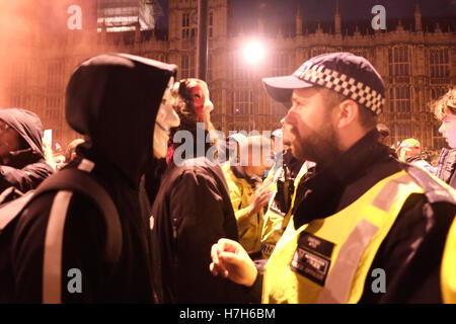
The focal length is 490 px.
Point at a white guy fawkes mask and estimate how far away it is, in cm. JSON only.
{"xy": [164, 123], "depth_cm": 137.8}
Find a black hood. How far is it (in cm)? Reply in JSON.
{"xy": [118, 107], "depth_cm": 119.7}
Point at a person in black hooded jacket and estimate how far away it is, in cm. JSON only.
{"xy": [119, 169], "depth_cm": 123.2}
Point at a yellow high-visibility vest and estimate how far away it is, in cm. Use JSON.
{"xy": [335, 248], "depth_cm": 117.2}
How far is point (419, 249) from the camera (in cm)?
105.6
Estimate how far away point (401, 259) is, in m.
1.07
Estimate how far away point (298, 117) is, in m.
1.36
